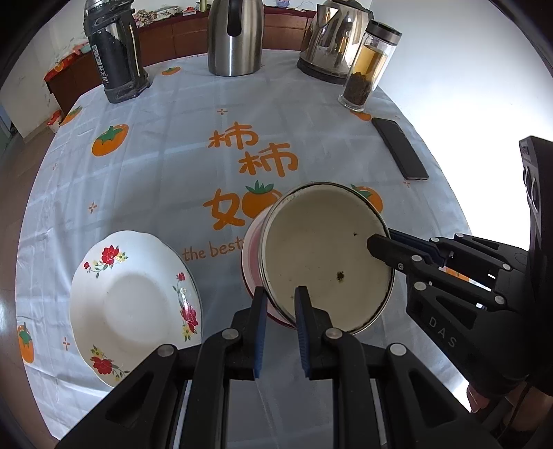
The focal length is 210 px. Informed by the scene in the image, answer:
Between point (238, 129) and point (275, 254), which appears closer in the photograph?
point (275, 254)

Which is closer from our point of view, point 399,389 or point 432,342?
point 399,389

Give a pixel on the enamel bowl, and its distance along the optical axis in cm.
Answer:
(325, 255), 17.2 cm

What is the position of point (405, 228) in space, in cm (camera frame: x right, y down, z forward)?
(19.8, -1.5, 29.0)

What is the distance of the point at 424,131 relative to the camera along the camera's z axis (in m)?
1.306

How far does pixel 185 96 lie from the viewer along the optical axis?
340 mm

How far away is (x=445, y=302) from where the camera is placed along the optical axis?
0.078 m

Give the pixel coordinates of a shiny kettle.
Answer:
(331, 45)

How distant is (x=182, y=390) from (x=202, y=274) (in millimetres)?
177

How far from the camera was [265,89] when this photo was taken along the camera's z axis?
0.369 m

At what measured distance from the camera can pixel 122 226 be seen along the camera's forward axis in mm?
234

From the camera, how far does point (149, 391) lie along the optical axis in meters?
0.045

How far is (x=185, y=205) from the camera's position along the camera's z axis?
0.256 metres

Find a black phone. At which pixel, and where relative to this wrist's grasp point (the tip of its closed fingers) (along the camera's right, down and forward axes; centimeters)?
(399, 148), offset (24.0, -21.4, 21.7)

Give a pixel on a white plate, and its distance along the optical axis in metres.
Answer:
(135, 304), 0.190 metres

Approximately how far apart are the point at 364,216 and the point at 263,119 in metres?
0.272

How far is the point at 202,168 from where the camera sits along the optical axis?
0.279 meters

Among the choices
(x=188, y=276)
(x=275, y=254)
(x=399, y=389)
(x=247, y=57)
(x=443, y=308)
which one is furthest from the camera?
(x=247, y=57)

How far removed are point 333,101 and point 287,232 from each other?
15.34 inches

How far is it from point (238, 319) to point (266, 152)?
26.7cm

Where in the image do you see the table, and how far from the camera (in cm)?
(138, 180), 26.0 cm

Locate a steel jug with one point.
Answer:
(235, 37)

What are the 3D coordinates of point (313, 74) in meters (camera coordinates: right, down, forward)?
(0.088, -0.412, 0.414)
